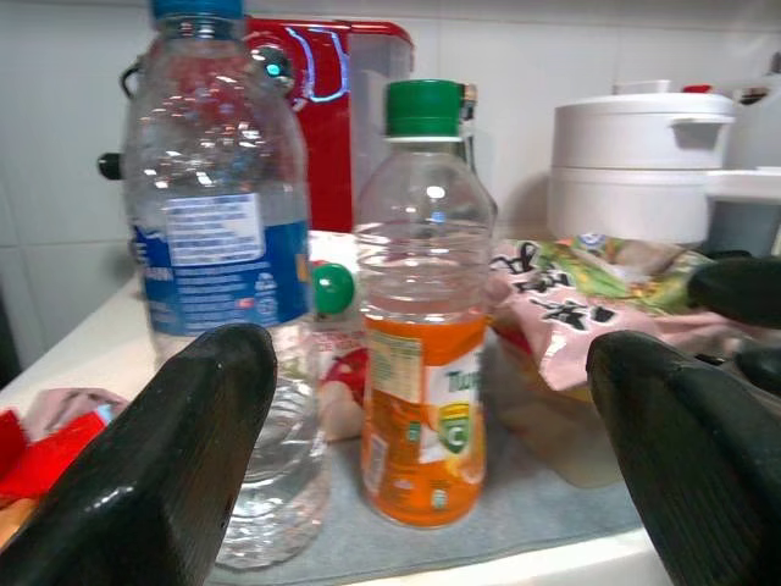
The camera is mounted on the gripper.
At which pixel can you see a grey mat, and how far away, in metres?
Answer: [488, 519], 0.22 m
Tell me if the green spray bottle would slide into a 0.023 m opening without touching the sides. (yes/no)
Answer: Not in the image
